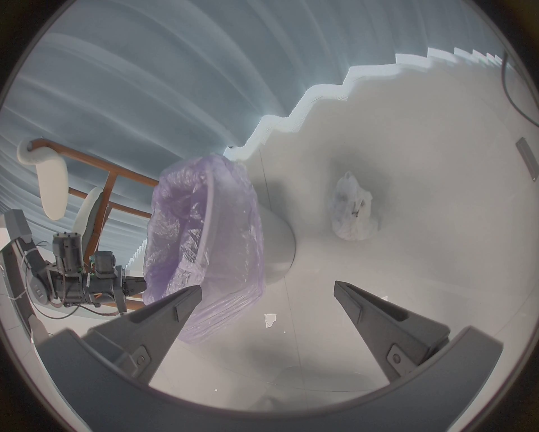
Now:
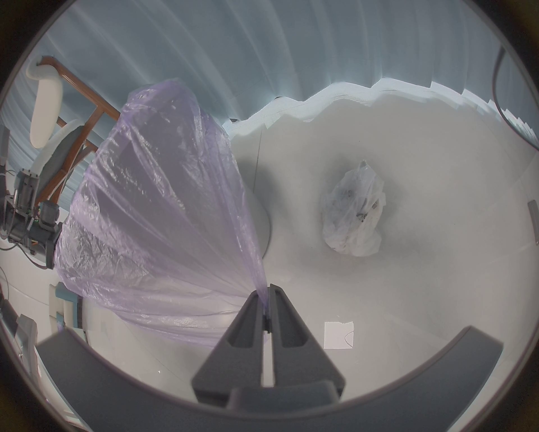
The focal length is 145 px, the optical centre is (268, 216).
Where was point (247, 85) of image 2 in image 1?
[235, 117]
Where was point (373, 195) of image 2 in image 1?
[359, 198]
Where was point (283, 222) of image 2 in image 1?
[301, 227]
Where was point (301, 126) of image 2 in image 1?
[292, 139]
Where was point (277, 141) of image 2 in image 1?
[276, 159]
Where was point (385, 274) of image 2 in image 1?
[387, 248]
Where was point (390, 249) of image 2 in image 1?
[387, 228]
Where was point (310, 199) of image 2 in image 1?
[318, 204]
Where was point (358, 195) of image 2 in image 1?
[349, 200]
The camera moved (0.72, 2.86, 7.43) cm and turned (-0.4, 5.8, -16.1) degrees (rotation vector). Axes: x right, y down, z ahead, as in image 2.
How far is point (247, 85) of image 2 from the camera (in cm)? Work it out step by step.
Match in image 1: (235, 117)
Lens distortion: too large to triangulate
Depth by eye ≈ 35.0 cm
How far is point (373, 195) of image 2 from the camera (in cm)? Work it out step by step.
Match in image 1: (359, 198)
Lens distortion: too large to triangulate
Depth by eye ≈ 12.7 cm
